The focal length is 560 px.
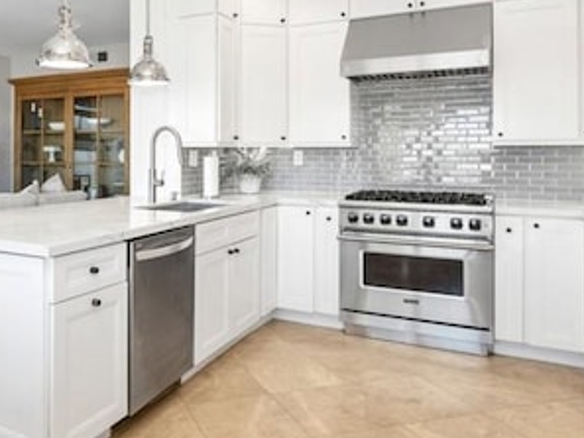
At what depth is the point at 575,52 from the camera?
3730 millimetres

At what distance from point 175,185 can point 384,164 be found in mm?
1629

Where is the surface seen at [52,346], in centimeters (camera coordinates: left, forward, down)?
(88, 198, 47)

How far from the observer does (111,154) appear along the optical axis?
277 inches

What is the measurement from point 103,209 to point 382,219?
1.86 m

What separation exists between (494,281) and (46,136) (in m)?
6.10

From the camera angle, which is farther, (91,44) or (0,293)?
(91,44)

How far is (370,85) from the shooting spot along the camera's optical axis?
4.41 m

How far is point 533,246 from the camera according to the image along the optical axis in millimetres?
3799

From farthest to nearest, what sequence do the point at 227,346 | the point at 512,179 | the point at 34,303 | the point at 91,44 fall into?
1. the point at 91,44
2. the point at 512,179
3. the point at 227,346
4. the point at 34,303

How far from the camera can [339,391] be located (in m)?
3.22

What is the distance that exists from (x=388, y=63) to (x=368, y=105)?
616mm

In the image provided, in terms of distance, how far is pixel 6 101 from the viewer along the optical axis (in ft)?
24.9

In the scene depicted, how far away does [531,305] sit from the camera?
385cm

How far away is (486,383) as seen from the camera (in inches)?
138

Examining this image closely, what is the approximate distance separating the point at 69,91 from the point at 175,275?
17.6ft

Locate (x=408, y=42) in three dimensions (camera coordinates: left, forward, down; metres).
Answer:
(-0.76, 3.90, -1.22)

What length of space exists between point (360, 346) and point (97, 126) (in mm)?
4755

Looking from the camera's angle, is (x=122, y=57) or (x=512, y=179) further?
(x=122, y=57)

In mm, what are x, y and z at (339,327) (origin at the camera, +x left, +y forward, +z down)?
(-295, 4294, 753)

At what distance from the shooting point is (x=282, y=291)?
429 cm

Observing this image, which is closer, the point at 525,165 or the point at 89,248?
the point at 89,248

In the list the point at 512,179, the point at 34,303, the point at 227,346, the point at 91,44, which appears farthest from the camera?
the point at 91,44
